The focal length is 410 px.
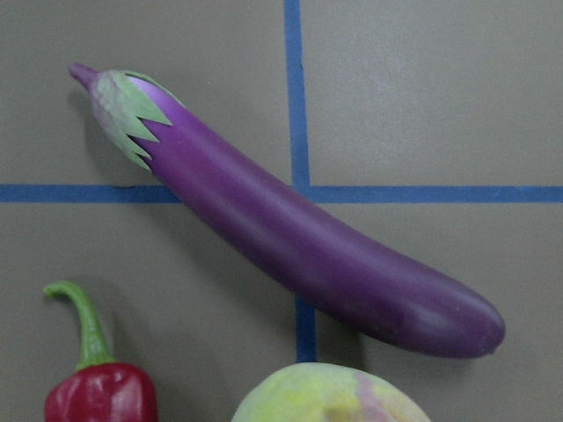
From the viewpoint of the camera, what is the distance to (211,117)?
22.8cm

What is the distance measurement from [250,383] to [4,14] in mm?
254

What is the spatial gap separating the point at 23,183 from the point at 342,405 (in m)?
0.192

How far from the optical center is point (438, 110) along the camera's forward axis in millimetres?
236

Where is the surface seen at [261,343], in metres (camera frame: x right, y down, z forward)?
(-0.010, 0.065, 0.198)

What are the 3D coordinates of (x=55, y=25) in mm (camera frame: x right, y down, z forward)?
(-134, -109, 239)

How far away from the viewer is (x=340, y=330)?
0.659 ft

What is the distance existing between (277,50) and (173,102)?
3.14 inches

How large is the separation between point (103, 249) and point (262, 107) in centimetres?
11.5

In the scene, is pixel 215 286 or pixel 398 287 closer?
pixel 398 287

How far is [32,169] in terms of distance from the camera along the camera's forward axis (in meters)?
0.215

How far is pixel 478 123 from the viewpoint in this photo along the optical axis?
235 millimetres

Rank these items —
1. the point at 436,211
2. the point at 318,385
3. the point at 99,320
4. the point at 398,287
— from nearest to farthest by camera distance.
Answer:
the point at 318,385 < the point at 398,287 < the point at 99,320 < the point at 436,211

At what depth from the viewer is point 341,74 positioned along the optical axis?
0.786 ft

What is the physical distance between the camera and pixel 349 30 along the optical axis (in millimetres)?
248

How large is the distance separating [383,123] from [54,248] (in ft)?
0.617

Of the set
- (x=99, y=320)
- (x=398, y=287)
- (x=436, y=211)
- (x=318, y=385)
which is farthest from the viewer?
(x=436, y=211)

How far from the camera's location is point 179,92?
231 mm

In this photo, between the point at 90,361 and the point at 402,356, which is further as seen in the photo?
the point at 402,356

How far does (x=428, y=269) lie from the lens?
18.3cm

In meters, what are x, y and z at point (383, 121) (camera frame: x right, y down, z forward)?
(0.058, -0.050, 0.233)

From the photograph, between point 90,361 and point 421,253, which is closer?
point 90,361

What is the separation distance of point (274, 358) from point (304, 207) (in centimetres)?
7.5
